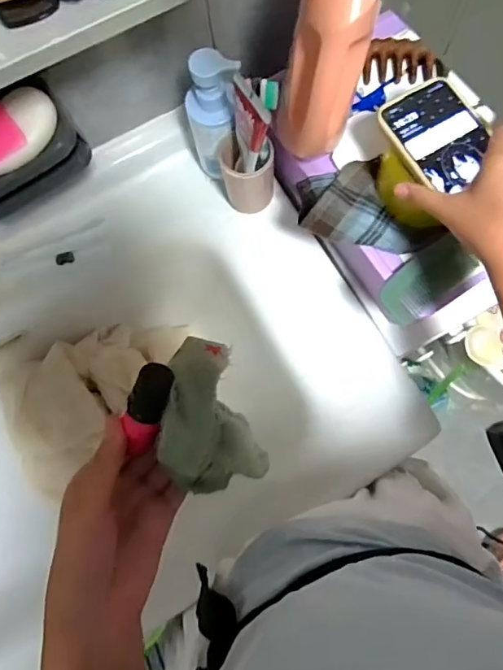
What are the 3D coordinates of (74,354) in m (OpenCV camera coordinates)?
(-0.227, 0.025, 0.648)

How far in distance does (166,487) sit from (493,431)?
26.5 centimetres

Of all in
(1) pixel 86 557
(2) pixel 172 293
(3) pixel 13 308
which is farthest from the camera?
(2) pixel 172 293

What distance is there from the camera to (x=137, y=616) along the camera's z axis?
0.309 metres

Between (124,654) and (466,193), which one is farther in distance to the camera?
(466,193)

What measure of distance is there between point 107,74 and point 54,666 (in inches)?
20.31

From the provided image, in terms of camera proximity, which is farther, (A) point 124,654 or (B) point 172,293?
(B) point 172,293

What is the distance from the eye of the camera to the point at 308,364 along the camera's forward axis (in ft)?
1.925

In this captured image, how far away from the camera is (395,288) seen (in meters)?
0.479

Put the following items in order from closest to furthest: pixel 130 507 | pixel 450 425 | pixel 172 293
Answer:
pixel 130 507 < pixel 172 293 < pixel 450 425

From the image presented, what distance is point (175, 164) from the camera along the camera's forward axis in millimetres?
635

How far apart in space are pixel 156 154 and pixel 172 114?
0.172 feet

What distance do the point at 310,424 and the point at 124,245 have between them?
333mm

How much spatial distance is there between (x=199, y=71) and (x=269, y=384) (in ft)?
1.179

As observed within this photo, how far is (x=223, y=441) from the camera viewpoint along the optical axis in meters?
0.317

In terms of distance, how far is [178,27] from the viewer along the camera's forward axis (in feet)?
1.681

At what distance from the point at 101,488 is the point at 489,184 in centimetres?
33.8

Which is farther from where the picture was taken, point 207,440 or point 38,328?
point 38,328

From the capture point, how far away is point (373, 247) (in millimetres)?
485

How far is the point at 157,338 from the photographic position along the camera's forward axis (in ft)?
2.400

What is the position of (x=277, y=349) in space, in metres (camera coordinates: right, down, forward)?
(0.032, 0.017, 0.605)

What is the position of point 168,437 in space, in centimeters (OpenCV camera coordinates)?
(-4.8, 5.9, 29.3)

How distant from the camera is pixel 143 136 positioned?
60.6 centimetres
